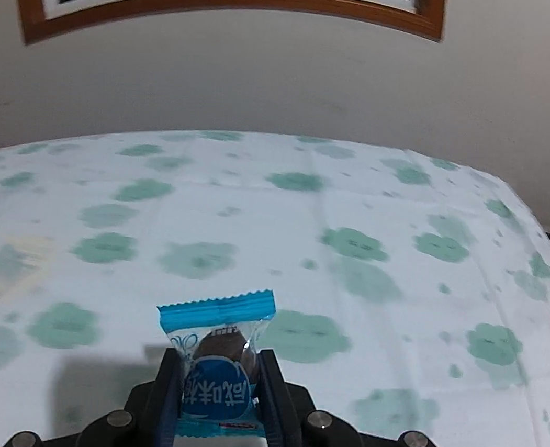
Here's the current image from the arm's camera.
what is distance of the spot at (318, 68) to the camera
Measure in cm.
101.2
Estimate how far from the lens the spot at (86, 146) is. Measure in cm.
44.7
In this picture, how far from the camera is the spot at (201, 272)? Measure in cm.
25.5
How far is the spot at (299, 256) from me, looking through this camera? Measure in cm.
28.1
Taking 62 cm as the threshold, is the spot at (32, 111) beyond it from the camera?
Yes.
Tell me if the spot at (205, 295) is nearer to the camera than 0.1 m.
No.
